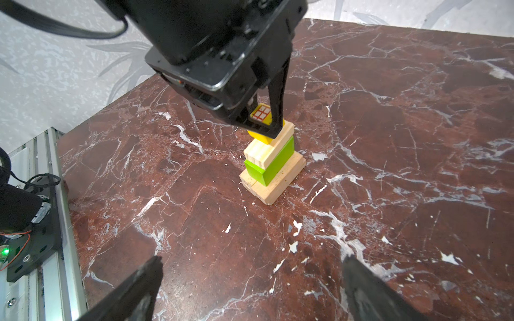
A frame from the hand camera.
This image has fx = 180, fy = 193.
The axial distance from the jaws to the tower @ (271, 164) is 12 centimetres.
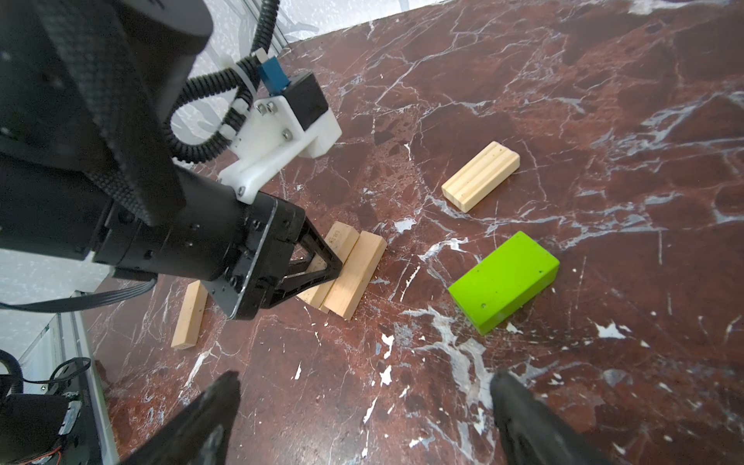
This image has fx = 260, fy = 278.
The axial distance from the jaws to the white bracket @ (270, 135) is 12 centimetres.
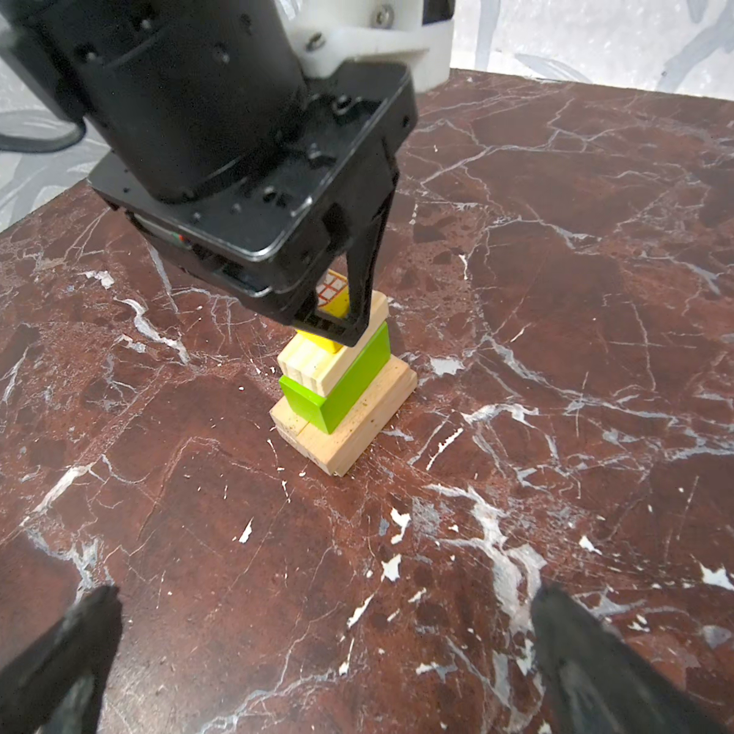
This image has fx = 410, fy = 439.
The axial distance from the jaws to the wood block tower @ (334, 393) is 12 centimetres.
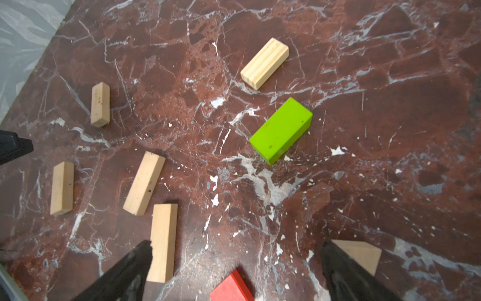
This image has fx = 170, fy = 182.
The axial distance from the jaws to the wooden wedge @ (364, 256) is 2 centimetres.
